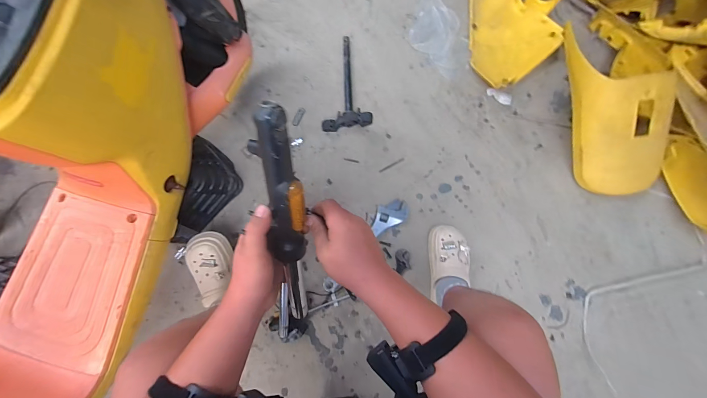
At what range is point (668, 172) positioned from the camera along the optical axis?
37.02 inches

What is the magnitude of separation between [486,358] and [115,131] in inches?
25.72

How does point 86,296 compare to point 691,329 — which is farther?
point 691,329

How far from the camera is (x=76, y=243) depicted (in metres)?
0.634

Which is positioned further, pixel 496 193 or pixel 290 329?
pixel 496 193

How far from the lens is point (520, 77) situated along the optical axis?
1052 mm

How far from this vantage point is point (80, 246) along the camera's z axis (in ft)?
2.070

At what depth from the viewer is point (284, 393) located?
0.827 meters

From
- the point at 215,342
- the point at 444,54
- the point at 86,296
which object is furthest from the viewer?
the point at 444,54

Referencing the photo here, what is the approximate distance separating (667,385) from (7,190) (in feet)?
6.802

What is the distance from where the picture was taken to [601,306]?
0.868m

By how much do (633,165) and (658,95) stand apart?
0.196m

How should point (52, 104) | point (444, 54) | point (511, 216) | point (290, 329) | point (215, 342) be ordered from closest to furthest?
point (215, 342) < point (52, 104) < point (290, 329) < point (511, 216) < point (444, 54)

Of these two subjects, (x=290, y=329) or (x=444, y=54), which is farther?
(x=444, y=54)

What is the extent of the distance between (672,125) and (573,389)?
0.852m

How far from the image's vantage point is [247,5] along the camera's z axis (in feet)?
3.803

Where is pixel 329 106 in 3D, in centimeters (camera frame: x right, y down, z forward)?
(-8.3, -31.7, 102.4)

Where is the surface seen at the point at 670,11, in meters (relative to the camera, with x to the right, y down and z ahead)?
(1.166, -0.688, 1.099)

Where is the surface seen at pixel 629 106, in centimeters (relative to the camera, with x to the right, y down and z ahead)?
(77.6, -26.0, 84.0)

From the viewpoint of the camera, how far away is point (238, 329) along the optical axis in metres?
0.343

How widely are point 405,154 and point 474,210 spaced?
0.283 metres

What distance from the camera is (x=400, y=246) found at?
919 millimetres

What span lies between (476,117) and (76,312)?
46.69 inches
